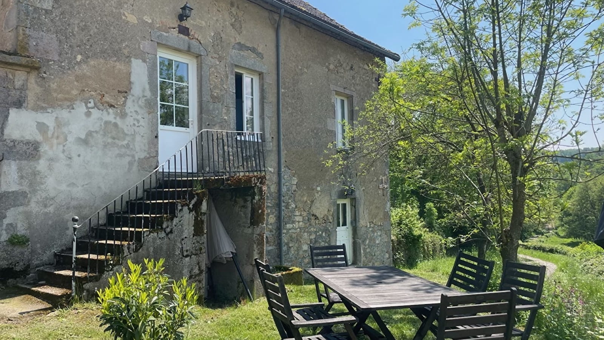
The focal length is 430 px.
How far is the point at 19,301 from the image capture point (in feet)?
14.8

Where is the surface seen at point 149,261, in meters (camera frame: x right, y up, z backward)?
(-1.79, -1.07, -5.07)

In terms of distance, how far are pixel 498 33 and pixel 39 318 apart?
19.5ft

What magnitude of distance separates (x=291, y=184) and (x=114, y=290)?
5.75 m

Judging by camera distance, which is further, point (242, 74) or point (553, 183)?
point (242, 74)

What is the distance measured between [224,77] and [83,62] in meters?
2.41

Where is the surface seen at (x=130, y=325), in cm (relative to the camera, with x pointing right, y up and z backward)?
(-121, -110, -305)

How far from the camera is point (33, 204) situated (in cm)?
524

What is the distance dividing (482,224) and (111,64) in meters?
6.76

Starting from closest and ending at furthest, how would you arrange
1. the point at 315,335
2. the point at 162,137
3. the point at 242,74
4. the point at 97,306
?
the point at 315,335 → the point at 97,306 → the point at 162,137 → the point at 242,74

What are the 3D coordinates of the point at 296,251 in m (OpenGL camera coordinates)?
(-0.11, -1.65, -8.80)

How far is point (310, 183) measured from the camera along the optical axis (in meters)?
9.26

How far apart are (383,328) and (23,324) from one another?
3285mm

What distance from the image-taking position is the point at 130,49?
6250 millimetres

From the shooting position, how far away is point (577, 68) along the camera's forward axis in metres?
5.18

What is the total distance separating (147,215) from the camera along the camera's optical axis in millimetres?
5508

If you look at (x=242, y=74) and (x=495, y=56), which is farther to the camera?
(x=242, y=74)

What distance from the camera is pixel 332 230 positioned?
391 inches

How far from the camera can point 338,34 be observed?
384 inches

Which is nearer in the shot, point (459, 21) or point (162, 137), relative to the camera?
point (459, 21)

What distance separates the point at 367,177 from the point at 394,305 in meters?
7.83

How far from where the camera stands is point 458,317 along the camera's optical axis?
294 cm

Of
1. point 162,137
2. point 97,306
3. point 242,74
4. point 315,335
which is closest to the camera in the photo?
point 315,335
